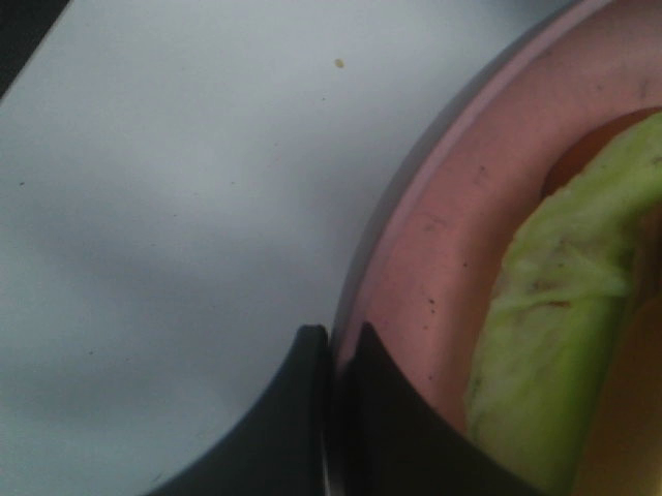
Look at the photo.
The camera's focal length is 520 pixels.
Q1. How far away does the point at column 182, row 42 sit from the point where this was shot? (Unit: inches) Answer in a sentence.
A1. From where the picture was taken, the point at column 182, row 42 is about 7.7 in away.

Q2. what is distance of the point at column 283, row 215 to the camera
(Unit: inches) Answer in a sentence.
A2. The depth of the point at column 283, row 215 is 9.1 in.

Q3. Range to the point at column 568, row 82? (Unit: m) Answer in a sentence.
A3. Seen from the camera, the point at column 568, row 82 lies at a depth of 0.119 m.

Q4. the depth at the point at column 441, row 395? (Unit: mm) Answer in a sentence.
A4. The z-distance from the camera to the point at column 441, row 395 is 133 mm.

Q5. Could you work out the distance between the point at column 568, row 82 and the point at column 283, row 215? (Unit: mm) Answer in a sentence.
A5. Measured point to point, the point at column 568, row 82 and the point at column 283, row 215 are 137 mm apart.

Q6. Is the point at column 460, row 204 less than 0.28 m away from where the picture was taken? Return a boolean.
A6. true

